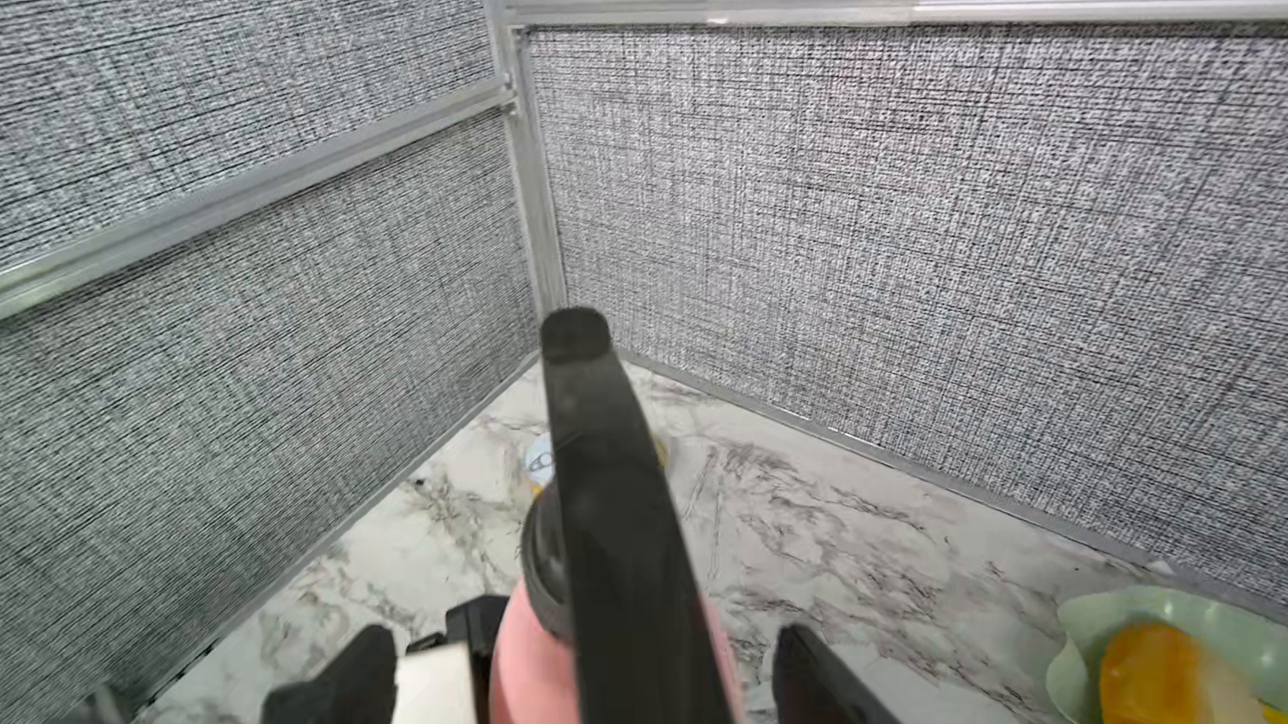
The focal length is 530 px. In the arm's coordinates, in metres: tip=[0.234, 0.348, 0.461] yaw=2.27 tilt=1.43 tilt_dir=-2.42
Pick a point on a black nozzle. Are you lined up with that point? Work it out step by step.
Black nozzle: at (604, 513)
Where the gripper would land if lowered straight down: (591, 660)
Offset right in the picture ≈ 0.006 m
Offset up in the picture ≈ 0.001 m
Picture right, in the arm's axes = (cos(yaw), sin(yaw)) = (cos(2.27), sin(2.27)) = (-0.644, 0.765)
Picture up, in the arm's axes = (-sin(yaw), cos(yaw)) = (-0.765, -0.644)
Move = offset right · picture right + offset up · picture up = 0.006 · (-0.644, 0.765) + 0.001 · (-0.765, -0.644) = (-0.005, 0.004) m
Goal = tip + move = (0.234, 0.348) + (-0.005, 0.004) = (0.229, 0.352) m
Length of the move = √((-0.005)² + 0.004²) = 0.006 m
Lined up (within 0.02 m)? 0.006 < 0.02, so yes
